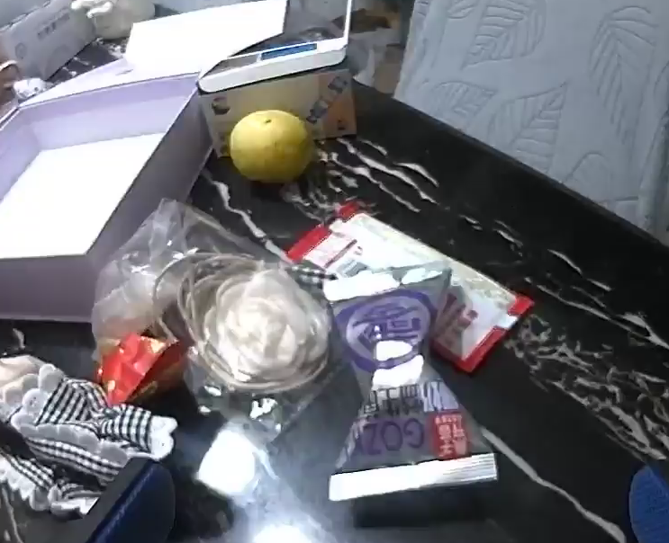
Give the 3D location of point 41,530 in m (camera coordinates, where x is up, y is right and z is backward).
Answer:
(-0.130, -0.156, -0.236)

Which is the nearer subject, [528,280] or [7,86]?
[528,280]

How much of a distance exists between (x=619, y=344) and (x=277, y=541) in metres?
0.198

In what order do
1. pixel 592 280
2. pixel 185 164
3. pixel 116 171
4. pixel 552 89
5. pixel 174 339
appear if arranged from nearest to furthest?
1. pixel 174 339
2. pixel 592 280
3. pixel 185 164
4. pixel 116 171
5. pixel 552 89

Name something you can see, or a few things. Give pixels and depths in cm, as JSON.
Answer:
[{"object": "black-and-white checked cloth", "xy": [82, 413], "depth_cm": 23.5}, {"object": "purple pouch", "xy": [397, 369], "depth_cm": 22.1}, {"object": "red packet", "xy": [136, 364], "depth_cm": 25.2}, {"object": "yellow fruit", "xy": [271, 146], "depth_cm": 36.6}]

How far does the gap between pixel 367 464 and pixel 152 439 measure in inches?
3.51

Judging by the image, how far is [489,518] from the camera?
214mm

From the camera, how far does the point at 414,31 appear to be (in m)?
0.694

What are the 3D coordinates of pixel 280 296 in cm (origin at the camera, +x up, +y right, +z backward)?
(-1.3, -2.8, -28.4)

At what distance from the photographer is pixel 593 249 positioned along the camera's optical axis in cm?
31.4

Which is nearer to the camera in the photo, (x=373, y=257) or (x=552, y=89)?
(x=373, y=257)

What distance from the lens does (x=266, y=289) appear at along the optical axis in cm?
28.5

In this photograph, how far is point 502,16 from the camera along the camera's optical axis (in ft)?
1.932

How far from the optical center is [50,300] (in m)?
0.325

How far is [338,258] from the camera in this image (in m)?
0.324

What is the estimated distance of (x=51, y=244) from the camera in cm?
39.6

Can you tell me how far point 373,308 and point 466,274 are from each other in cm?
7.4

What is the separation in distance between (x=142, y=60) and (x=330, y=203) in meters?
0.427
